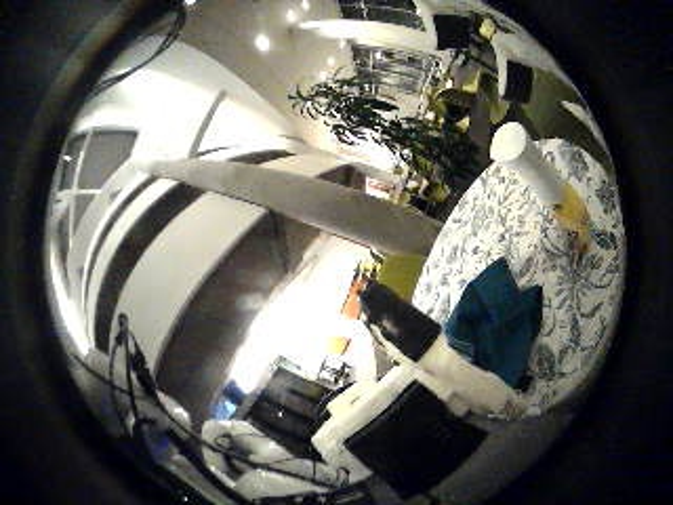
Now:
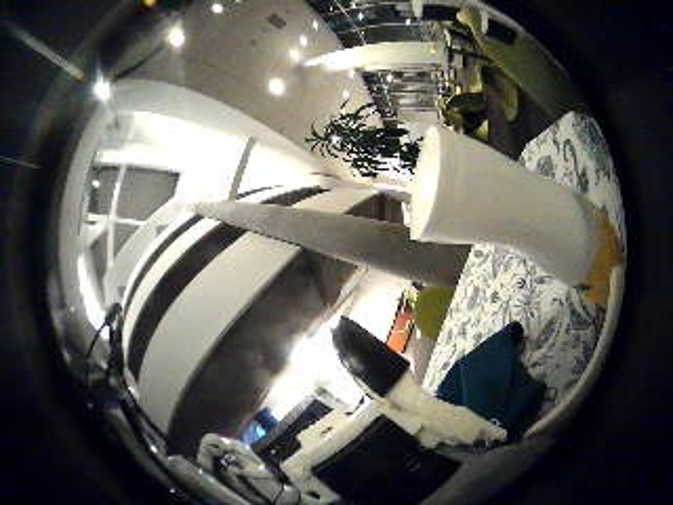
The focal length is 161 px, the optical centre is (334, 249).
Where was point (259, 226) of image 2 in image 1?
[223, 185]
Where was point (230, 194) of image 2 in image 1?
[190, 152]
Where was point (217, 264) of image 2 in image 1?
[175, 227]
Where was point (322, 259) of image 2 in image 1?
[288, 224]
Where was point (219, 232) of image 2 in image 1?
[173, 195]
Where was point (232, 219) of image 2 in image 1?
[192, 179]
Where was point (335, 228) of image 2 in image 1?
[306, 191]
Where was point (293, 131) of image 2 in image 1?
[269, 89]
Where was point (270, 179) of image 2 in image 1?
[233, 138]
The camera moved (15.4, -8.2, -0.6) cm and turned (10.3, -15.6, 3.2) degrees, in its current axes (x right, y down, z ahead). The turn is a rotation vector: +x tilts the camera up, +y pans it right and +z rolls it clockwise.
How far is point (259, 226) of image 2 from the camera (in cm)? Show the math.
Match in image 1: (223, 185)
Lens distortion: too large to triangulate
Depth: about 258.5 cm
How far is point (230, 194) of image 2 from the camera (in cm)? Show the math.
Match in image 1: (190, 152)
Lens distortion: too large to triangulate
Depth: about 354.7 cm
